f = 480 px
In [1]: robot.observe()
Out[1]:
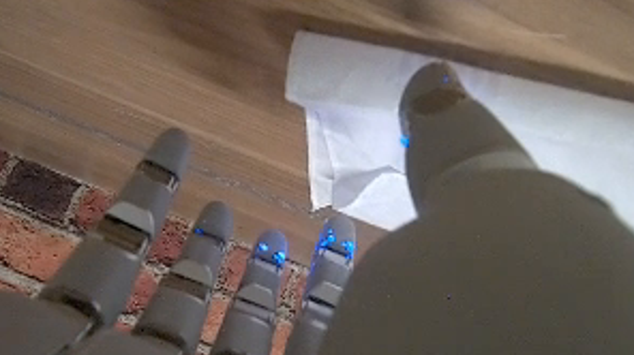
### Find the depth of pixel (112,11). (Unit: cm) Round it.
20

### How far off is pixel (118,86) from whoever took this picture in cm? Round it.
27

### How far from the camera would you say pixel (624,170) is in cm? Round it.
15

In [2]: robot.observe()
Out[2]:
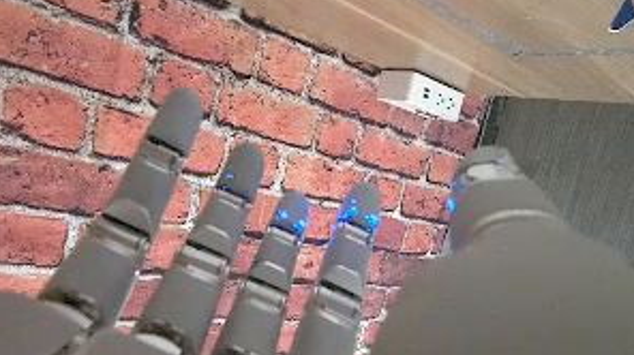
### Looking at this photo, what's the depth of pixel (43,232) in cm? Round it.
54

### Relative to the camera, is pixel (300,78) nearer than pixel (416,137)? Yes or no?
Yes

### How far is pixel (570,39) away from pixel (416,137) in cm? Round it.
46

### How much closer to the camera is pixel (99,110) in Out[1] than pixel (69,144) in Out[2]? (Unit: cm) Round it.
23

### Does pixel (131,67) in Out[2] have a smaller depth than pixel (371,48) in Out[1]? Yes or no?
No

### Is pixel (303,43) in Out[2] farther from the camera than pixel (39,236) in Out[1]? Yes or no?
Yes

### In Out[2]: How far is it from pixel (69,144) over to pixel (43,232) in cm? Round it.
10

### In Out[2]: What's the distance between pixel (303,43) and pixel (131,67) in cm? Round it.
26

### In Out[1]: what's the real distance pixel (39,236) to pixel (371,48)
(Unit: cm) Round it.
55

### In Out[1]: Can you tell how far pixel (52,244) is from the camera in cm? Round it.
56

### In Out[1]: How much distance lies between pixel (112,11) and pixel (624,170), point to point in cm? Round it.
19

